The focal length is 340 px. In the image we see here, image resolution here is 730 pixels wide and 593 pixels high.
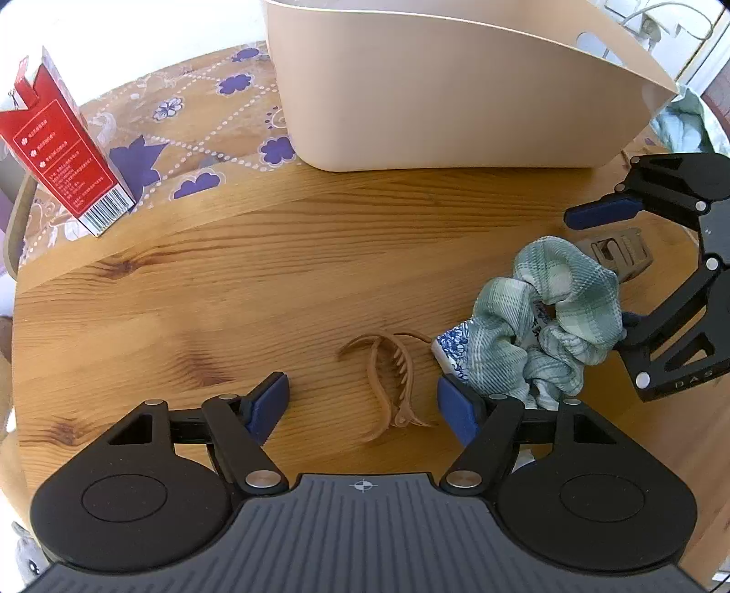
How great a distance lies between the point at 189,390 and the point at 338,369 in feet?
0.266

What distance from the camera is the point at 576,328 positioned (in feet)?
0.415

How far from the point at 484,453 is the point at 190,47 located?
15.57 inches

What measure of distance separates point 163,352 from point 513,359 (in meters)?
0.177

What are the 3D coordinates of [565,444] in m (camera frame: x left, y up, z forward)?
(-0.049, -0.035, 0.065)

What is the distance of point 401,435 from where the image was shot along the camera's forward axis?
0.159m

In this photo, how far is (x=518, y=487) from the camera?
53 mm

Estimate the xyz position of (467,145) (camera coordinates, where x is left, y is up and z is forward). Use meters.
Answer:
(-0.065, 0.092, 0.182)

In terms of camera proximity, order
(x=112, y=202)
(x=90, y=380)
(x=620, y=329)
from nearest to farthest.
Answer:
1. (x=620, y=329)
2. (x=90, y=380)
3. (x=112, y=202)

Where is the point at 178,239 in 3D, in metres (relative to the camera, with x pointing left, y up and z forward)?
(0.113, 0.037, 0.186)

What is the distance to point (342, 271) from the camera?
0.610 ft

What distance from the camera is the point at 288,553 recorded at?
0.128 feet

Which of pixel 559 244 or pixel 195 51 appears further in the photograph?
pixel 195 51

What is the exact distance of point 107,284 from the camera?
0.173m

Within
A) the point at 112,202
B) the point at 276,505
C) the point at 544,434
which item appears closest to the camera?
the point at 276,505

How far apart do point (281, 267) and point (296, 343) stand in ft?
0.145

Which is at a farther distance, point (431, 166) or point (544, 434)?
point (431, 166)

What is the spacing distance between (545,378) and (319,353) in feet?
0.363

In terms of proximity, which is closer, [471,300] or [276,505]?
[276,505]

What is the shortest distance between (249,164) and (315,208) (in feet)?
0.196

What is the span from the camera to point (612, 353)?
0.590 feet

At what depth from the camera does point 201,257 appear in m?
0.183

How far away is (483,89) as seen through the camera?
134mm
